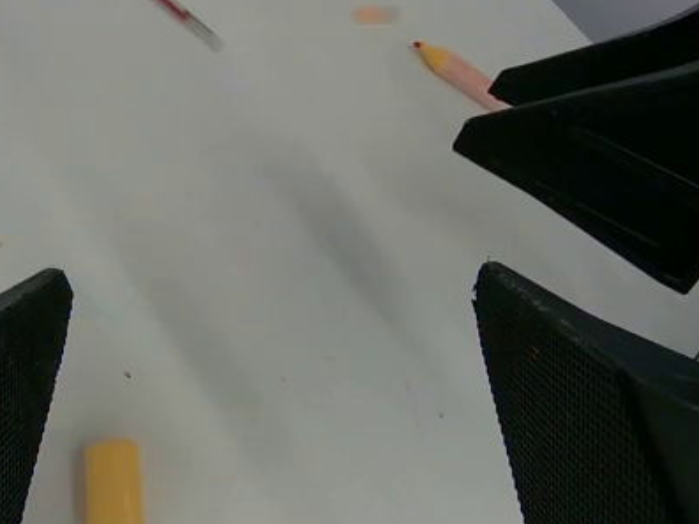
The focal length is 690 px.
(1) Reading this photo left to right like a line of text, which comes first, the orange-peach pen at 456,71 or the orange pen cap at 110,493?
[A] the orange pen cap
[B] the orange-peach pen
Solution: [A]
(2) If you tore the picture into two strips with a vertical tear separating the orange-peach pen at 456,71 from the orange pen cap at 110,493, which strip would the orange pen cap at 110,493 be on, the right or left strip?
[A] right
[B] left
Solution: [B]
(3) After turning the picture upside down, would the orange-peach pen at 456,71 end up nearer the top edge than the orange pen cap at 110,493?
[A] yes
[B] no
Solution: [B]
